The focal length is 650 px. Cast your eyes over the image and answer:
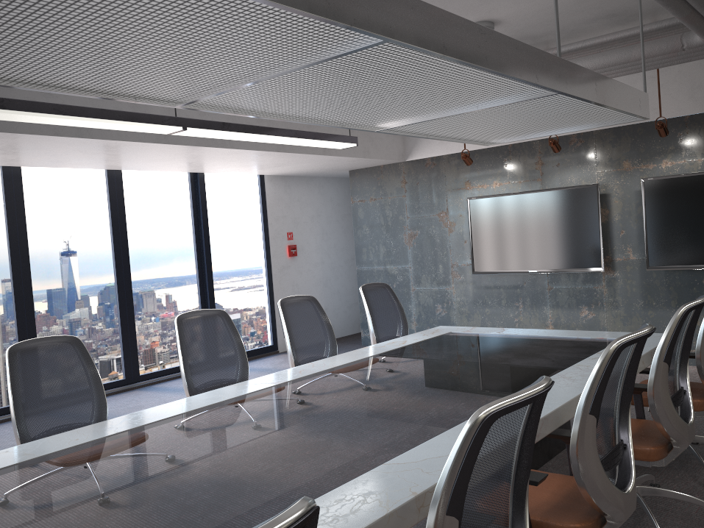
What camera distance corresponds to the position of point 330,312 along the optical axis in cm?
1027

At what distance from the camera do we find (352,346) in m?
9.44

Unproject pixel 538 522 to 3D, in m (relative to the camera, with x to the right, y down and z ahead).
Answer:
(0.70, 0.97, 2.45)

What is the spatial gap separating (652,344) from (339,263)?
22.0 feet

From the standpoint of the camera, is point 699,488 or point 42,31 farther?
point 699,488

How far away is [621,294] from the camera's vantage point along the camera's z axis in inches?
278

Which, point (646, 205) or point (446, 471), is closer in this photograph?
point (446, 471)

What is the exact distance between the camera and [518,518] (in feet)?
6.24

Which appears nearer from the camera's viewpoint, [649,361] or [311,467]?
[311,467]

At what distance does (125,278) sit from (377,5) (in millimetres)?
6094

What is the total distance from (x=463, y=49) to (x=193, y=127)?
2.62 metres

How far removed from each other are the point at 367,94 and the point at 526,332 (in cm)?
246

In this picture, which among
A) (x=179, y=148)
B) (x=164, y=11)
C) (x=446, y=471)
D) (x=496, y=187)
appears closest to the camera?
(x=446, y=471)

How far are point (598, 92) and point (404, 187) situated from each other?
4784 mm

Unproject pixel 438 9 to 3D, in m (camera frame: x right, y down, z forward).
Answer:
(0.35, -1.04, 2.67)

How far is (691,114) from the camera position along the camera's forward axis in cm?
648

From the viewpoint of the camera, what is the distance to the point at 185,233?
8.35 metres

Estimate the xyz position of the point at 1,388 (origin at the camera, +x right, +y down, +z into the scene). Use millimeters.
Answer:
(-3533, 1258, 6608)

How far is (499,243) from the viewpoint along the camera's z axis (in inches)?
308

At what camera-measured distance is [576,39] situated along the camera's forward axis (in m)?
6.39

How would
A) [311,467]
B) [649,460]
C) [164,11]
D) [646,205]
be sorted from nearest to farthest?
[164,11] < [311,467] < [649,460] < [646,205]

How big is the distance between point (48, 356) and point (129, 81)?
1544 millimetres

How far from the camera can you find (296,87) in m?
3.15
